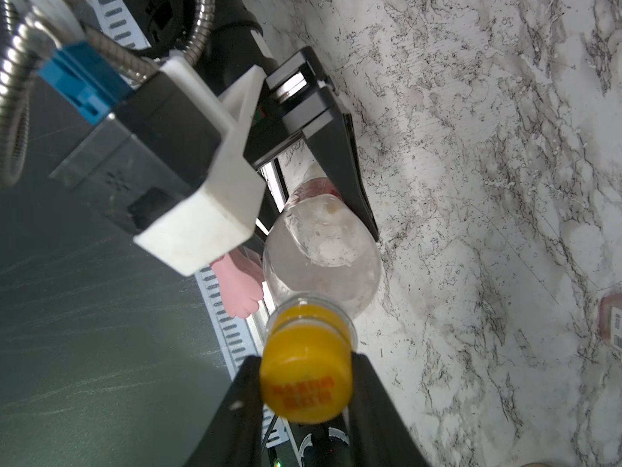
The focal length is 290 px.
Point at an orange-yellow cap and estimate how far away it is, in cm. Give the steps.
Position in the image: (307, 385)
Edges: (261, 363), (351, 360)
Size in pixels = √((351 − 261)² + (363 − 360)²) = 90 px
Physical size ≈ 2.5 cm
Distance from the camera = focal length × physical size ÷ size in pixels = 290 × 2.5 ÷ 90 = 8.1 cm
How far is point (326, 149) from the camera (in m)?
0.138
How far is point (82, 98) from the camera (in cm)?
7.4
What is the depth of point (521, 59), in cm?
31.6
